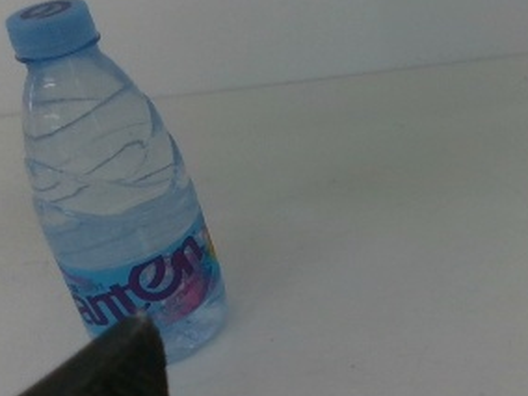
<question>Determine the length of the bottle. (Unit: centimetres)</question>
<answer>16.5</answer>
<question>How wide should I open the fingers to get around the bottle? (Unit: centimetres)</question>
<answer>6.2</answer>
